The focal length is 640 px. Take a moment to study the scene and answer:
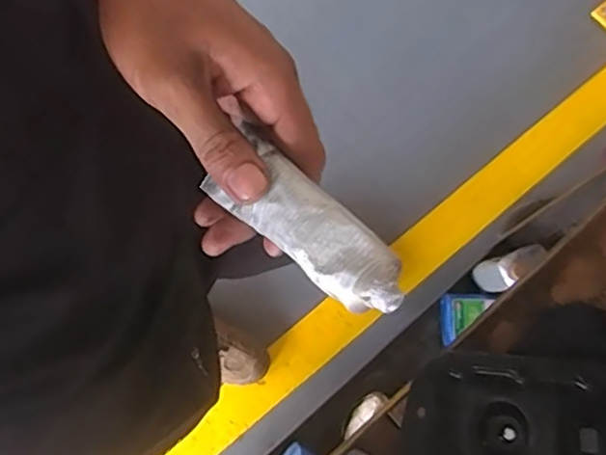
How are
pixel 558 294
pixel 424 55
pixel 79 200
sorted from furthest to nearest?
pixel 424 55, pixel 558 294, pixel 79 200

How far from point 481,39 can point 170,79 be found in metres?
1.55

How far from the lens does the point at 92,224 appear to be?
1.111 feet

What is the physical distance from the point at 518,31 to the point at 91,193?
1.54 m

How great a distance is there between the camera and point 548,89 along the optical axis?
5.300 ft

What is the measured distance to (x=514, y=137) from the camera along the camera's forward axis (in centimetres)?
164.6

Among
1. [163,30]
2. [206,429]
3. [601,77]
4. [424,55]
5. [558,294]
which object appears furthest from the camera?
[424,55]

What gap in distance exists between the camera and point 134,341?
39.4cm

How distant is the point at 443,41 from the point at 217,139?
1.54m

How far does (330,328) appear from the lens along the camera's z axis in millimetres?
1365

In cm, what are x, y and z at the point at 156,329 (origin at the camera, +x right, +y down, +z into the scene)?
(-9.2, 6.4, 40.3)

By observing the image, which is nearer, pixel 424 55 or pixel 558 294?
pixel 558 294

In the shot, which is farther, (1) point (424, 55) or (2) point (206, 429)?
(1) point (424, 55)

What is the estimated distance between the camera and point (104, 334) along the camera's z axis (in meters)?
0.38

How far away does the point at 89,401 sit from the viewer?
38.9 centimetres

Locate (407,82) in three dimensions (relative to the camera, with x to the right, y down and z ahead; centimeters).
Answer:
(28.4, -39.4, 173.4)

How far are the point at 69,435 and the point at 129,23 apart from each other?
0.25m

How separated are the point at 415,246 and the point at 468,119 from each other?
0.42m

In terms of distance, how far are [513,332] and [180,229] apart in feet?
1.11

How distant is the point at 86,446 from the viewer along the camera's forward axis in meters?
0.40

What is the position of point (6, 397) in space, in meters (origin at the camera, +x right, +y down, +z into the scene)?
(-0.172, 0.098, 0.369)

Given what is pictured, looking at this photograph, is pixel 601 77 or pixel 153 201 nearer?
pixel 153 201

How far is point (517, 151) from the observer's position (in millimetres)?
1640
